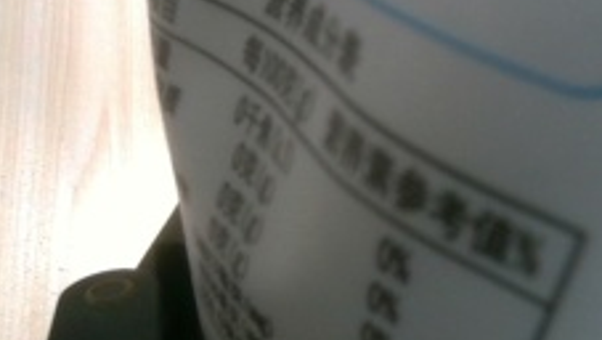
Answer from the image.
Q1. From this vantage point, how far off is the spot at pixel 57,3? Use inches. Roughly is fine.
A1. about 8 inches

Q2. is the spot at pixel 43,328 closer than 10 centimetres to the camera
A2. no

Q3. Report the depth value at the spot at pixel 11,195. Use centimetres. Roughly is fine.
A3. about 17 centimetres

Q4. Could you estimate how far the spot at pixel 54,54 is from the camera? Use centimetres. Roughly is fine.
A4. about 20 centimetres

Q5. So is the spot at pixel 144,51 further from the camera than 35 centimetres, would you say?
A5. no

